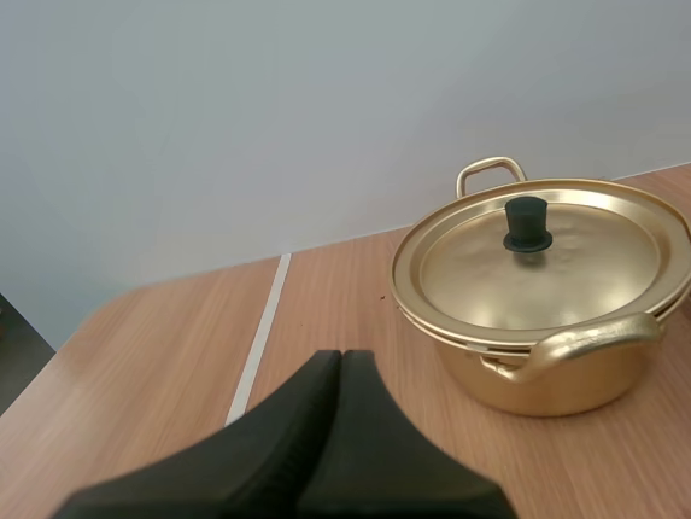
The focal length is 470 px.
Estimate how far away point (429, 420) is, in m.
0.278
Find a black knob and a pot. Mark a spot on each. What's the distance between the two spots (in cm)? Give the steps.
Black knob: pixel (528, 235), depth ≈ 26.4 cm
Pot: pixel (545, 284), depth ≈ 24.1 cm
Gap in the image plane ≈ 2.6 cm
Depth gap = 26.4 - 24.1 = 2.3 cm
Distance = √(gap in the image plane² + depth gap²) = √(2.6² + 2.3²) = 3.5 cm
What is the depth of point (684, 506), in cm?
20.4
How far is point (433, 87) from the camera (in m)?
0.417
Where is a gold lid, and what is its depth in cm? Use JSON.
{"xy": [620, 256], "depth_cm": 24.6}
